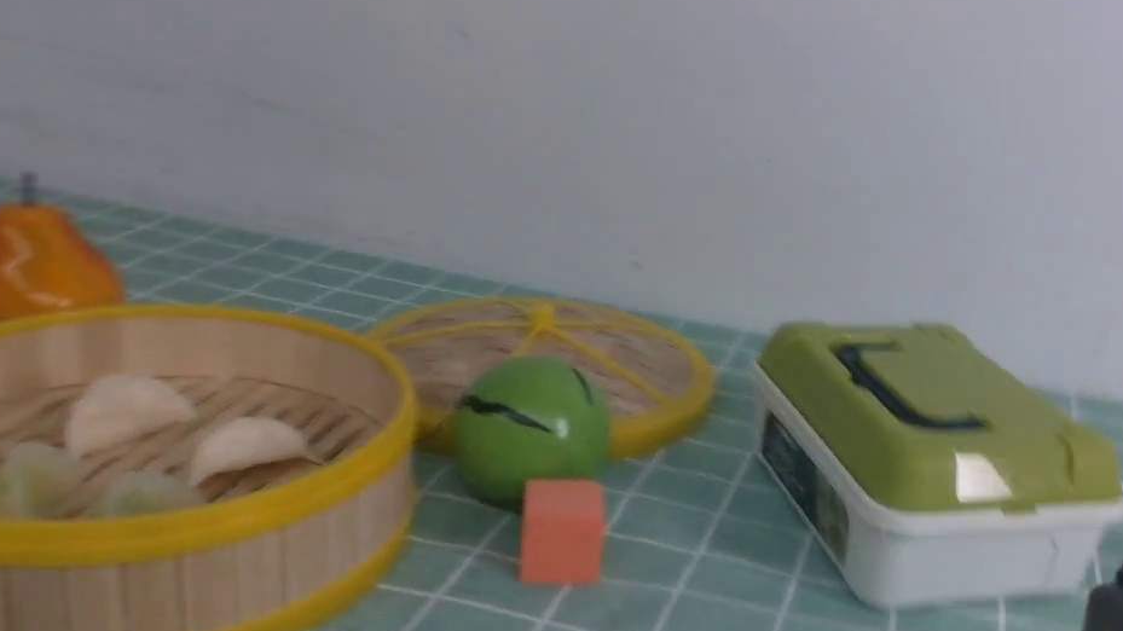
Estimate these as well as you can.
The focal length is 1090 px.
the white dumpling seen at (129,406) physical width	3.0 centimeters
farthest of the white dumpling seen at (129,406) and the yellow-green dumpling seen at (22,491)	the white dumpling
